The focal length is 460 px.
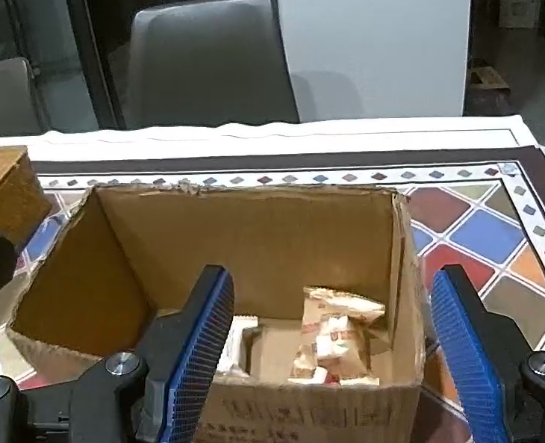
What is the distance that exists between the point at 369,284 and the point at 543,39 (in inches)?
133.20

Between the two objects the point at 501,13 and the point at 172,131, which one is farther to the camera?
the point at 501,13

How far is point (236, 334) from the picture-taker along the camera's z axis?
370mm

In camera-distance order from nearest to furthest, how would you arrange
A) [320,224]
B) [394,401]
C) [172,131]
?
[394,401] → [320,224] → [172,131]

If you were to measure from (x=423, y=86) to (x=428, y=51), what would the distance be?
0.411 ft

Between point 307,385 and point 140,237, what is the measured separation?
0.700ft

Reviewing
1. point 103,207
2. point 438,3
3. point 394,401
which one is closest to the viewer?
point 394,401

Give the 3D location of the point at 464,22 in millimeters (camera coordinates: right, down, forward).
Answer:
(587, -606, 1233)

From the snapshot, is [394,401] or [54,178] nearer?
[394,401]

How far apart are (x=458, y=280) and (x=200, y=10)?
41.73 inches

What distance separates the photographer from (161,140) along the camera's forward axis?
70.3cm

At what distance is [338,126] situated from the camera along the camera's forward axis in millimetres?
672

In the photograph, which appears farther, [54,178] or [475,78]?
[475,78]

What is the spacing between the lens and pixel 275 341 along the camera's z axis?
38.8cm

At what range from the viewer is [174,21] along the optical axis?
1.020 m

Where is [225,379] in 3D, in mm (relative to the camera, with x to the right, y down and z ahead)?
(-23, 74, 207)

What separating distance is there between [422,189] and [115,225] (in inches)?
13.90

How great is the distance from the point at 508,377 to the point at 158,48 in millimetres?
1106

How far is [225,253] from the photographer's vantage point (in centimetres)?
36.0

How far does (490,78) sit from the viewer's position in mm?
1804

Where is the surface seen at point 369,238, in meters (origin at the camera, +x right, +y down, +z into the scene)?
(0.069, 0.013, 0.325)

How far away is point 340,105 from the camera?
1.487 metres

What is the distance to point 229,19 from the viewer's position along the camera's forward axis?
3.306ft
